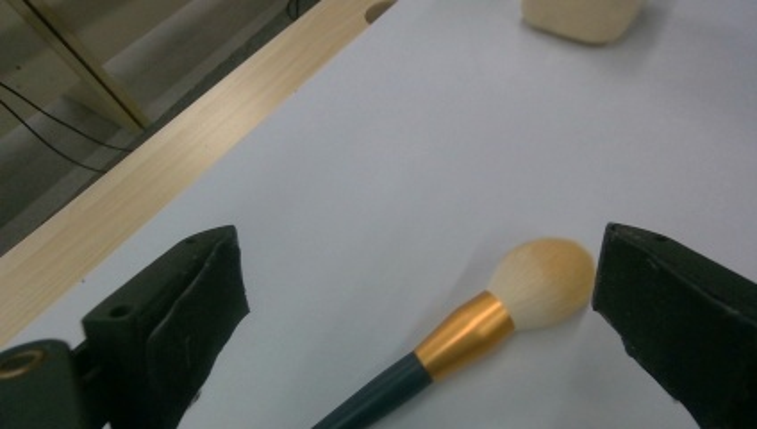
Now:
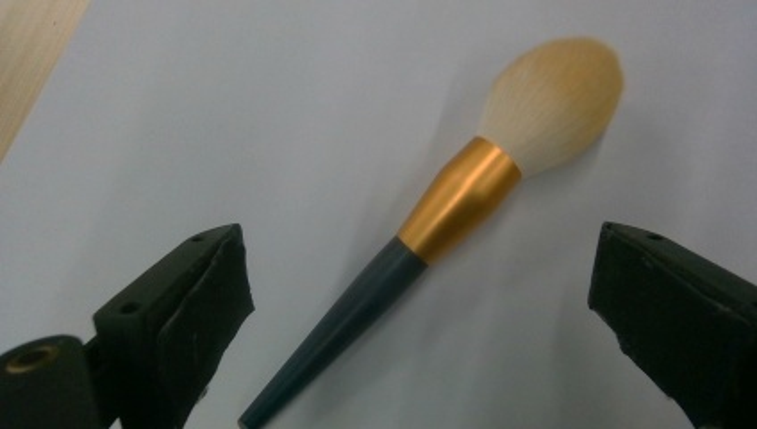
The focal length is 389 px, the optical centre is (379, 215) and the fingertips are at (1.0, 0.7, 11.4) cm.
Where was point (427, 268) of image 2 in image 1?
[432, 383]
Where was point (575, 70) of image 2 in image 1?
[558, 260]
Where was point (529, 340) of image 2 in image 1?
out of view
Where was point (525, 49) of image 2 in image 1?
[528, 239]
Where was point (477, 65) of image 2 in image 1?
[495, 241]
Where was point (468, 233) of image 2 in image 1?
[469, 362]
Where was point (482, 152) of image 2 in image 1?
[488, 302]
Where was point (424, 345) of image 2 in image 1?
out of view
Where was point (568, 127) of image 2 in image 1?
[551, 298]
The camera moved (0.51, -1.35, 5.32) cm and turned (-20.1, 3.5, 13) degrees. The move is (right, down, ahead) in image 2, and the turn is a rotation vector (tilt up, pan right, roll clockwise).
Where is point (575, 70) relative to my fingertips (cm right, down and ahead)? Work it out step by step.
Match in image 1: (558, 260)
Lens distortion: small
With the camera's turn undone = (558, 260) rotated by (20.1, -3.5, -13) degrees = (526, 83)
Shift in x = 526 - 575 = -49 px
Pixels from centre = 526 - 379 = 147 px
Depth = (focal length · move right - pixels from centre · move ahead) / shift = (389 · 0.51 - 147 · 5.32) / (-49) = (198.39 - 782.04) / (-49) = -583.65 / (-49) = 11.9 cm
Right of the camera = (x - centre x) · depth / focal length = (575 - 379) · 11.9 / 389 = 6.0 cm
Down from the camera = (y - centre y) · depth / focal length = (70 - 215) · 11.9 / 389 = -4.4 cm
Offset = (right, down, depth) - fingertips = (6.0, -4.4, 11.9) - (1.0, 0.7, 11.4) = (5.0, -5.1, 0.5) cm
Between the fingers? no
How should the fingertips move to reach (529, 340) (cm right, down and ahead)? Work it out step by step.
Match in image 1: out of view, so can't triangulate
Depth by eye ≈ 14.4 cm
Right of the camera = (x - centre x) · depth / focal length = (529 - 379) · 14.4 / 389 = 5.6 cm
Down from the camera = (y - centre y) · depth / focal length = (340 - 215) · 14.4 / 389 = 4.6 cm
Offset = (right, down, depth) - fingertips = (5.6, 4.6, 14.4) - (1.0, 0.7, 11.4) = (4.6, 3.9, 3.0) cm
Between the fingers? no
